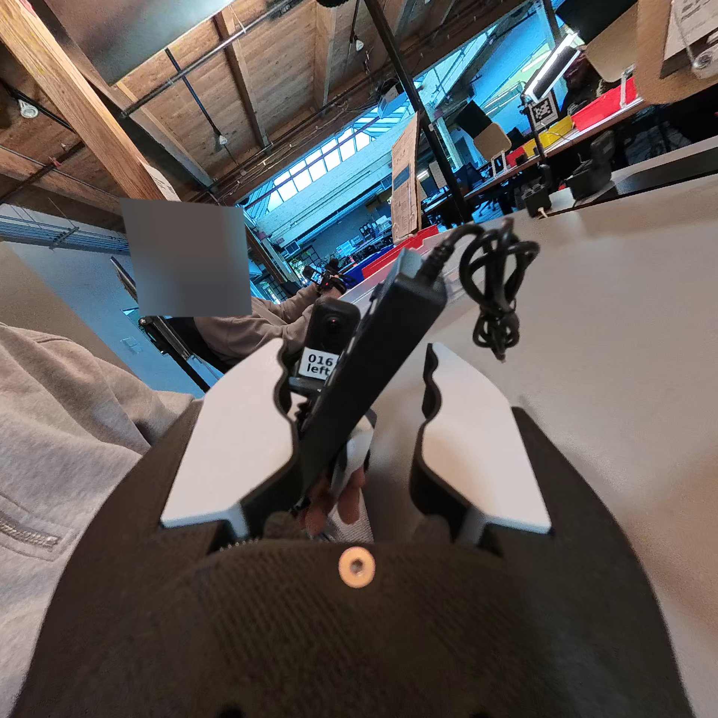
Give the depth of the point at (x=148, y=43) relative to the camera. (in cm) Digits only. 168.0
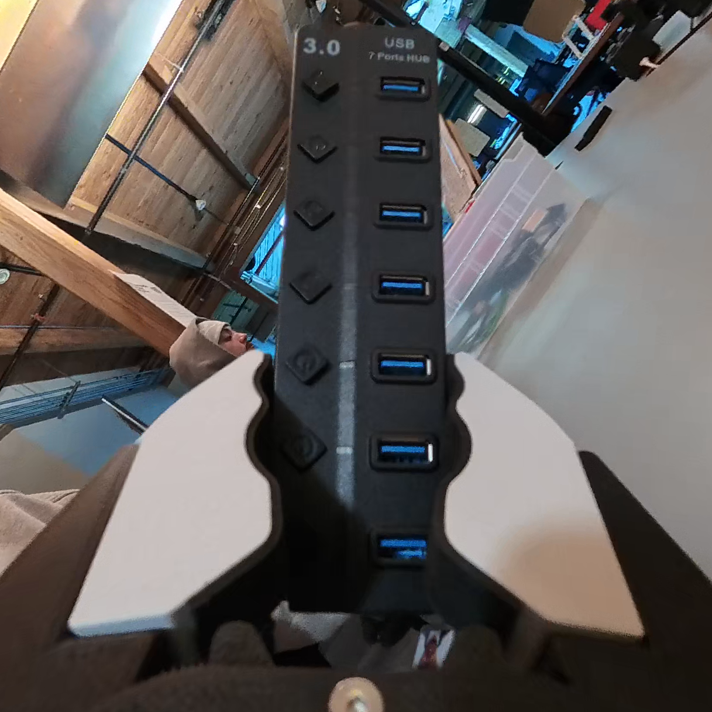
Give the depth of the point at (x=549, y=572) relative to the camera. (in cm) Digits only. 6.8
